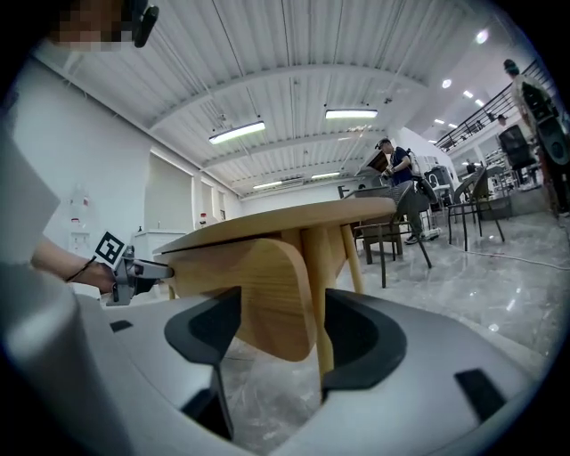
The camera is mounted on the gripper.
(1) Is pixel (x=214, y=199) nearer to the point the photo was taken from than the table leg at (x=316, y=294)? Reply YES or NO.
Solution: NO
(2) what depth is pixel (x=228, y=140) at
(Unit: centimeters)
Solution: About 290.0 centimeters.
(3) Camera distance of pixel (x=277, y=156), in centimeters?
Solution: Around 405.3 centimeters.
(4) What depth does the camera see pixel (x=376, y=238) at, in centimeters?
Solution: Somewhere near 122.8 centimeters.
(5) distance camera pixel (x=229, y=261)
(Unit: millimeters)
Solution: It's roughly 117 millimeters from the lens.
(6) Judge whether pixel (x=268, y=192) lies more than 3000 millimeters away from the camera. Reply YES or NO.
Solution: YES
